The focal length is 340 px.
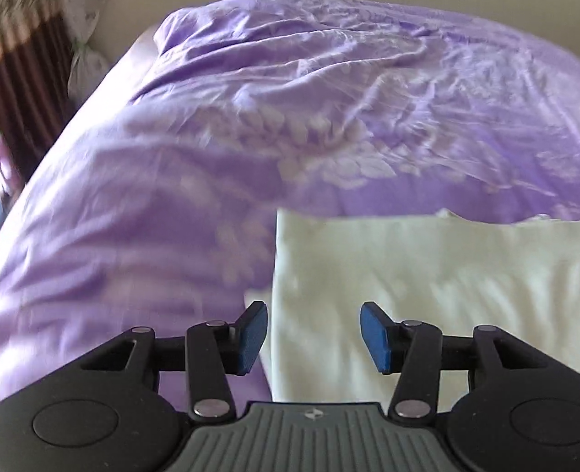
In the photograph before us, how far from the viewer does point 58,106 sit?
3.867 feet

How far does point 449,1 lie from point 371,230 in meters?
1.791

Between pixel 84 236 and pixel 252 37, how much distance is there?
0.486 m

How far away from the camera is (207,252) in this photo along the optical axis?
278 mm

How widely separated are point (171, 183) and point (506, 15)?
209.6 centimetres

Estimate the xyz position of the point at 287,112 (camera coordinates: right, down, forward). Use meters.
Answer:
(-0.004, -0.150, 0.395)

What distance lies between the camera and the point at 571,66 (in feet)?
2.259

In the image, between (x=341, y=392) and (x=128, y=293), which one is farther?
(x=128, y=293)

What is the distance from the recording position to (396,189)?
13.86 inches

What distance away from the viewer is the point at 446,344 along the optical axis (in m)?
0.087

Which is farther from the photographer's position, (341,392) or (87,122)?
(87,122)

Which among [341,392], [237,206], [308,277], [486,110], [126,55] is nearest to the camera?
[341,392]

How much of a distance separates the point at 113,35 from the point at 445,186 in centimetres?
182.8

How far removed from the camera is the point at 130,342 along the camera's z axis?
8.7cm

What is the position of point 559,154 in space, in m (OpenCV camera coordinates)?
(0.444, -0.133, 0.421)

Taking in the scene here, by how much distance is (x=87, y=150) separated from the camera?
12.09 inches

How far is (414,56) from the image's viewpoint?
59.8 centimetres
